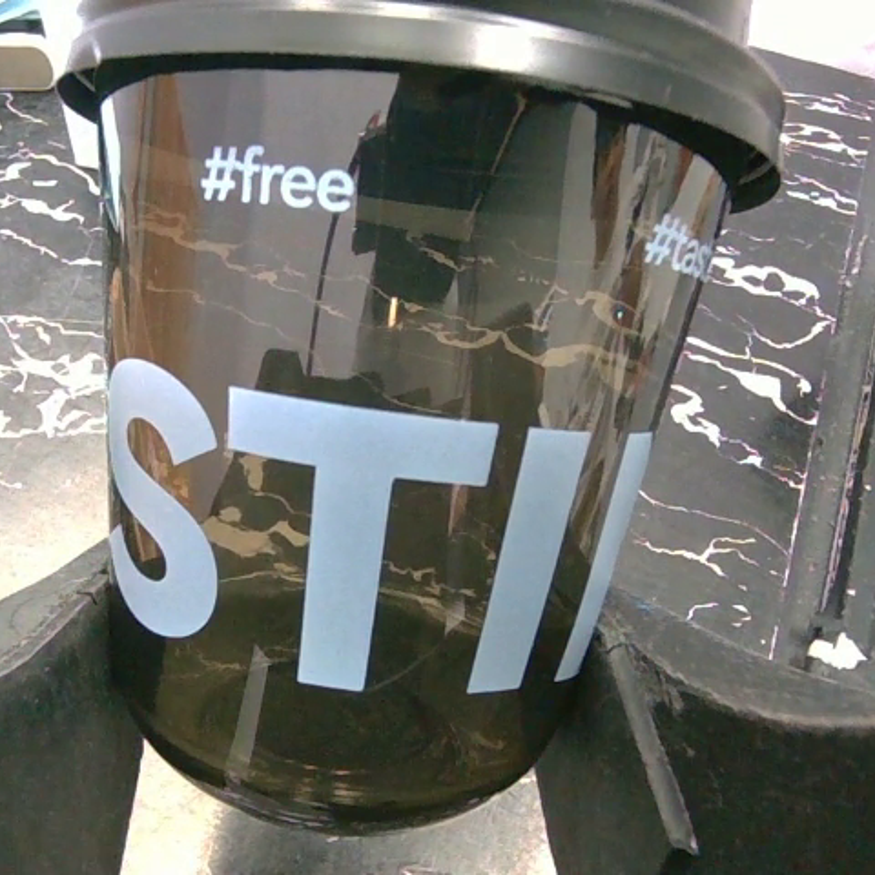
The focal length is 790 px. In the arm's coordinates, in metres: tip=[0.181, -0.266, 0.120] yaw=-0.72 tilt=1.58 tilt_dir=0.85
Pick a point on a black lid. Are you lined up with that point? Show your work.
Black lid: at (635, 53)
Where the gripper would land if lowered straight down: (314, 744)
Gap right in the image ≈ 0.018 m
Gap up in the image ≈ -0.016 m, after correcting for the viewing angle (in raw pixels, the point is above the landing spot)
Image right, in the arm's axes = (cos(yaw), sin(yaw)) = (cos(-0.72), sin(-0.72)) = (0.752, -0.659)
Image up, in the arm's axes = (-sin(yaw), cos(yaw)) = (0.659, 0.752)
Move = gap right × image right + gap up × image up = 0.018 × (0.752, -0.659) + (-0.016) × (0.659, 0.752) = (0.003, -0.024) m
Goal = tip + move = (0.181, -0.266) + (0.003, -0.024) = (0.184, -0.290) m
Length of the move = √(0.003² + (-0.024)²) = 0.024 m
Lined up (within 0.02 m)? 0.024 ≥ 0.02, so no
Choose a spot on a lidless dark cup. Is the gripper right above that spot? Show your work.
Lidless dark cup: at (420, 186)
Where the gripper would land if lowered straight down: (314, 744)
Gap right in the image ≈ 0.001 m
Gap up in the image ≈ -0.021 m, after correcting for the viewing angle (in raw pixels, the point is above the landing spot)
Image right, in the arm's axes = (cos(yaw), sin(yaw)) = (cos(-0.72), sin(-0.72)) = (0.752, -0.659)
Image up, in the arm's axes = (-sin(yaw), cos(yaw)) = (0.659, 0.752)
Move = gap right × image right + gap up × image up = 0.001 × (0.752, -0.659) + (-0.021) × (0.659, 0.752) = (-0.013, -0.016) m
Goal = tip + move = (0.181, -0.266) + (-0.013, -0.016) = (0.168, -0.282) m
Length of the move = √((-0.013)² + (-0.016)²) = 0.021 m
Lined up (within 0.02 m)? 0.021 ≥ 0.02, so no
